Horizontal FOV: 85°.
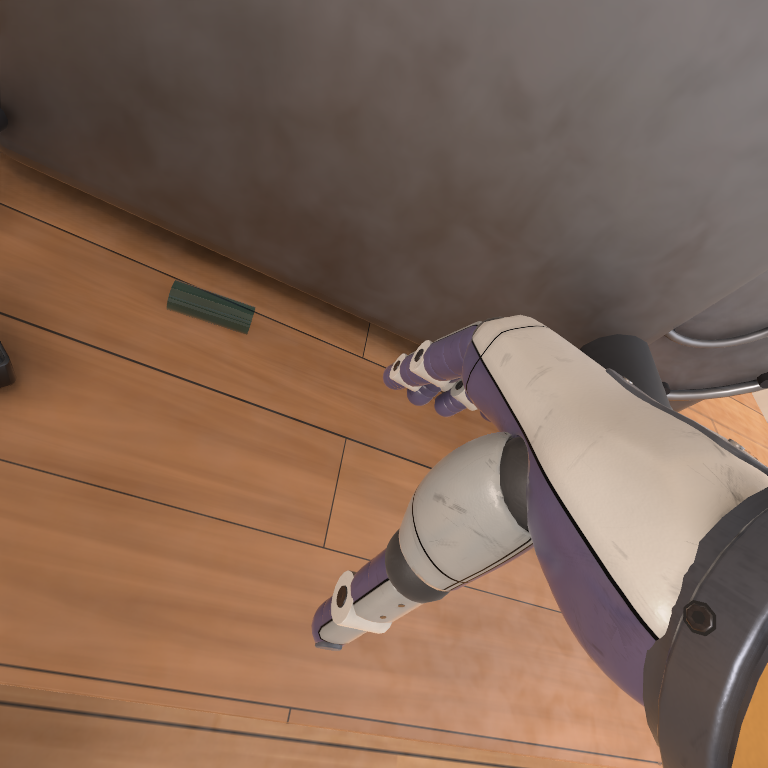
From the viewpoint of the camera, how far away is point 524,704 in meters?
0.44

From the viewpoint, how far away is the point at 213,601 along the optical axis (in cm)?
35.9

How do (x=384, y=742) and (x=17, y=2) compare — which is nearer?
(x=17, y=2)

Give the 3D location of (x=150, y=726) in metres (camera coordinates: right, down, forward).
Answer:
(-0.511, 0.750, 0.917)

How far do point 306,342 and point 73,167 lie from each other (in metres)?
0.31

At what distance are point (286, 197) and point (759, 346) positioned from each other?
2.205 feet

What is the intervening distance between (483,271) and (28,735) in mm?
1219

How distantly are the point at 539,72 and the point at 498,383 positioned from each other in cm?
35.6

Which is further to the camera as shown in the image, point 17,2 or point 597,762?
point 597,762

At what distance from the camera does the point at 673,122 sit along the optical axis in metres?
0.36

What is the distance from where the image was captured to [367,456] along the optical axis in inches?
19.89

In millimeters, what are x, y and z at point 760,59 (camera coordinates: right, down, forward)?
(287, -248, 319)

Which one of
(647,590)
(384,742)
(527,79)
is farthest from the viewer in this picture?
(384,742)

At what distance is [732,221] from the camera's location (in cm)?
41.6

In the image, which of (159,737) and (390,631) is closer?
(390,631)

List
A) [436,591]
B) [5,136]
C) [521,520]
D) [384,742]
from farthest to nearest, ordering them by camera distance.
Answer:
[384,742]
[5,136]
[436,591]
[521,520]

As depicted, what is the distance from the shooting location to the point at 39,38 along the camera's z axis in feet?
1.20

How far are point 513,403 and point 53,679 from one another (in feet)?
1.25

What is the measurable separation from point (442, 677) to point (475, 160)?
1.657ft

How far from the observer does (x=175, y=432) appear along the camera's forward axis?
0.42 metres

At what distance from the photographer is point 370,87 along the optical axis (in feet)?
1.20

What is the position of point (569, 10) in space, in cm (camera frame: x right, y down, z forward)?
(13.8, -27.7, 31.1)

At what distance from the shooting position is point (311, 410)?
1.649 feet
